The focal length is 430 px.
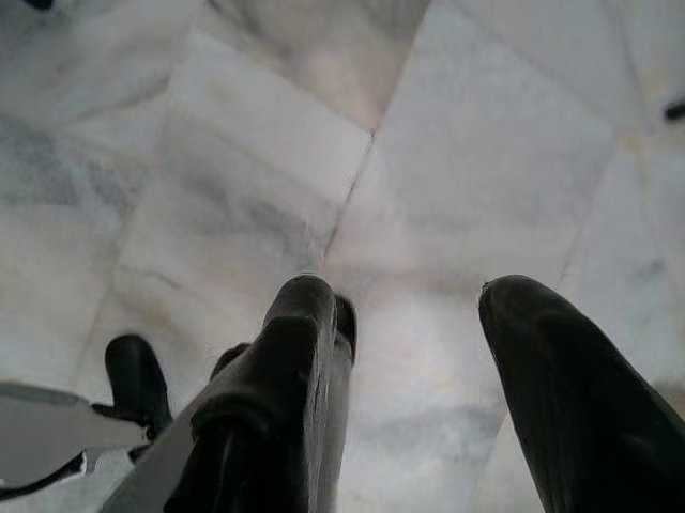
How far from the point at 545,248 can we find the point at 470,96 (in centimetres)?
24.3

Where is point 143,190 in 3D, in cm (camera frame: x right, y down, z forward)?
(-28.4, -8.8, 61.5)

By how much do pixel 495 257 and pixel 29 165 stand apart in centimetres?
68.3

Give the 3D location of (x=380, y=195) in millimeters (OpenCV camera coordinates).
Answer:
(55, -81, 612)

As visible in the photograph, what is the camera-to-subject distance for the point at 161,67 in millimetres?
622

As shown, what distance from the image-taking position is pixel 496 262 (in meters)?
0.609

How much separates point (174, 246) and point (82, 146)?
19.9 cm

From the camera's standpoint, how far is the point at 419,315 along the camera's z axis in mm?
606

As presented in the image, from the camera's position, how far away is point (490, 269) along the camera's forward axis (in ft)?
1.997

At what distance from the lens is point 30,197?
0.617m

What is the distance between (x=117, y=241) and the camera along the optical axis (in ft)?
2.008

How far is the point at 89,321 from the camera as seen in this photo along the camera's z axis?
0.607 metres

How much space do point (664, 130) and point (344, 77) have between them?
46.6cm

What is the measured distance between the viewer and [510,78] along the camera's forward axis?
0.616 meters

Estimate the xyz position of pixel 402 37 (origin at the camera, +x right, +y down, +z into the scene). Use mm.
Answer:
(88, -311, 619)

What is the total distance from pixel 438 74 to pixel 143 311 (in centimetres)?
54.1

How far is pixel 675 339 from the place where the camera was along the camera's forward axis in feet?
1.983

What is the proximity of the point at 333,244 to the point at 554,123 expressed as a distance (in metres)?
0.363
